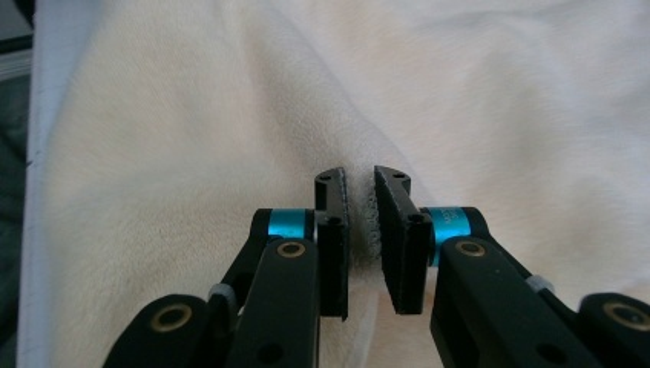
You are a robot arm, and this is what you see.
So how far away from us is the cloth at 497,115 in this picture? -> 198 millimetres
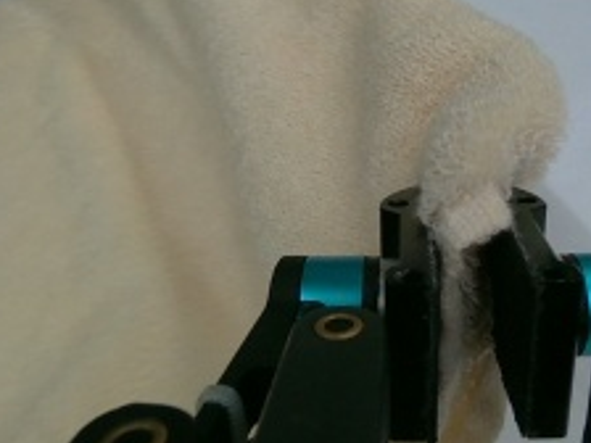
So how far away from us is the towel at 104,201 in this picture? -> 251 millimetres
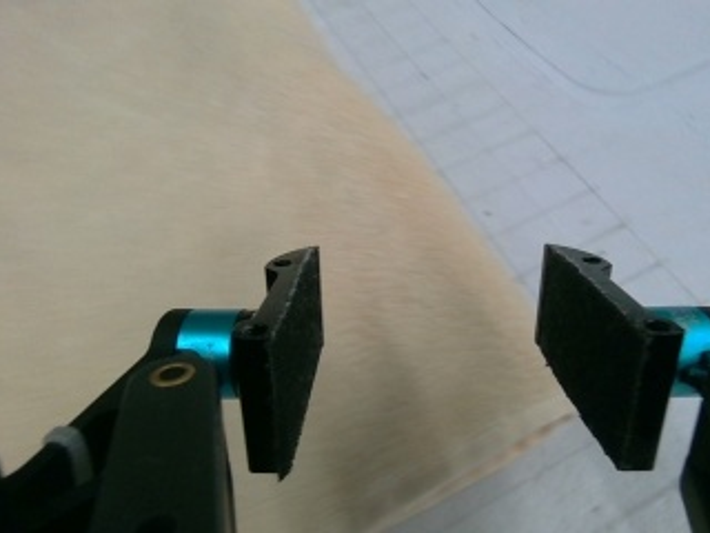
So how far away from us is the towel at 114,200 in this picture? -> 215 millimetres
